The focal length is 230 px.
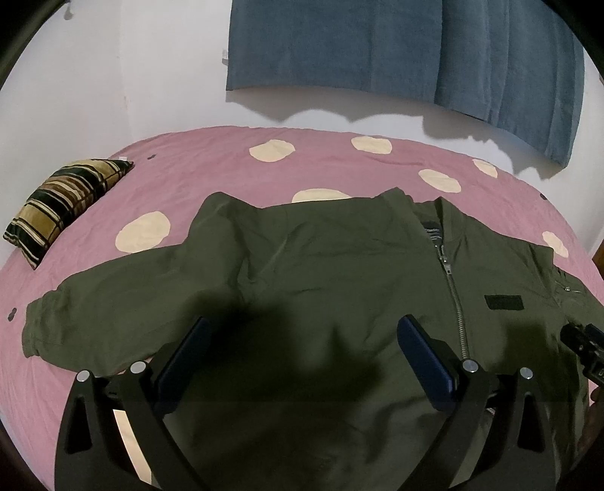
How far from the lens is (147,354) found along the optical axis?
16.0cm

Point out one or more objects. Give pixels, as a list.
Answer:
- blue curtain [378,49]
- striped brown-and-black pillow [64,204]

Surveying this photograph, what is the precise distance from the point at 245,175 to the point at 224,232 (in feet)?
0.730

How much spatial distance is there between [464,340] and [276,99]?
85.6 cm

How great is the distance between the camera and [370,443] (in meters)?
0.124

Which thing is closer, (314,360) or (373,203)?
(314,360)

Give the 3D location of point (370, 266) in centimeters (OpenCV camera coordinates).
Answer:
(7.6, 1.6, 25.4)

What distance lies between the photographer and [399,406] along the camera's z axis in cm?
14.5

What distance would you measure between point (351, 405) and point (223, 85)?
37.54 inches

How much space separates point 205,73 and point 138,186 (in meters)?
0.566

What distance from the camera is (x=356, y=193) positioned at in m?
0.379

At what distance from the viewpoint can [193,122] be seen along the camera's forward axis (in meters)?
0.762

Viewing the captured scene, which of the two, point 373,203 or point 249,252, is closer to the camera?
point 249,252

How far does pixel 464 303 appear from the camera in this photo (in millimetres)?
219

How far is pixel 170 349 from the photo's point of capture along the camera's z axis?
7.4 cm

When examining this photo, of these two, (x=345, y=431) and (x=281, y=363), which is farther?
(x=281, y=363)

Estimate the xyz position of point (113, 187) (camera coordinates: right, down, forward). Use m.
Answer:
(-0.480, -0.166, 0.420)

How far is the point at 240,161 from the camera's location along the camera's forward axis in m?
0.454
